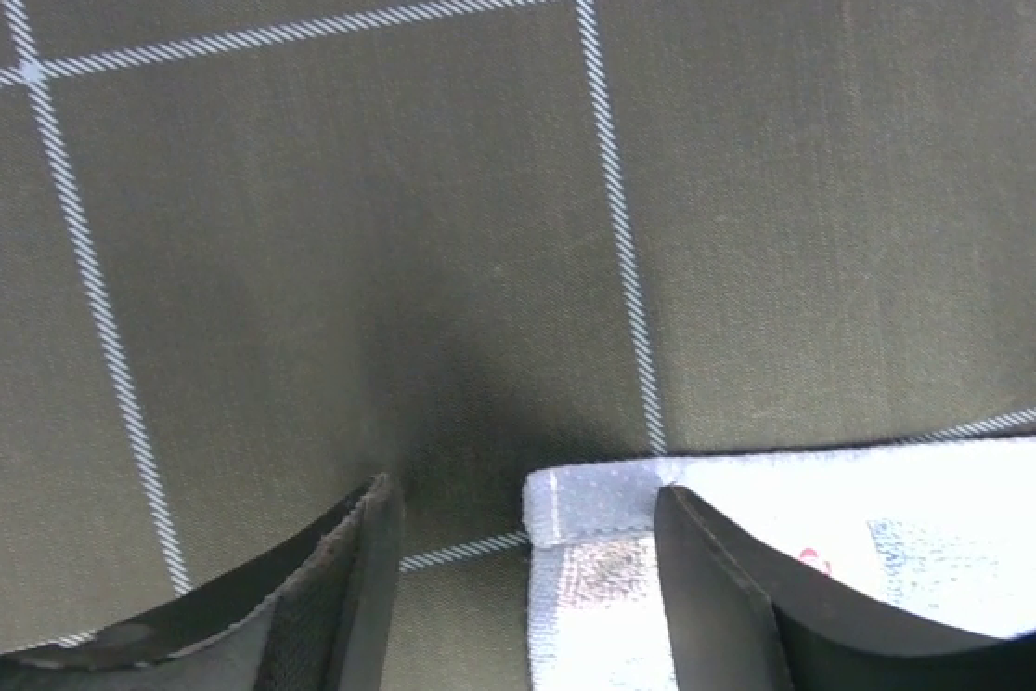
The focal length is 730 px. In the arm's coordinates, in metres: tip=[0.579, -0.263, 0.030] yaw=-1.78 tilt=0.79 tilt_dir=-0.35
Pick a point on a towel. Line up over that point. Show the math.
Towel: at (997, 535)
Spot straight below the gripper: (524, 492)
Offset right in the image ~ 0.114 m
Offset up in the image ~ -0.014 m
Image right, in the arm's axes = (cos(yaw), sin(yaw)) = (cos(-1.78), sin(-1.78)) = (-0.208, -0.978)
Image up, in the arm's axes = (-sin(yaw), cos(yaw)) = (0.978, -0.208)
Move = offset right * image right + offset up * image up = 0.114 * (-0.208, -0.978) + (-0.014) * (0.978, -0.208) = (-0.037, -0.109) m
Target = tip + move = (0.579, -0.263) + (-0.037, -0.109) = (0.542, -0.372) m
Distance to move = sqrt((-0.037)**2 + (-0.109)**2) = 0.115 m
Already lined up (within 0.02 m)? 0.115 >= 0.02, so no
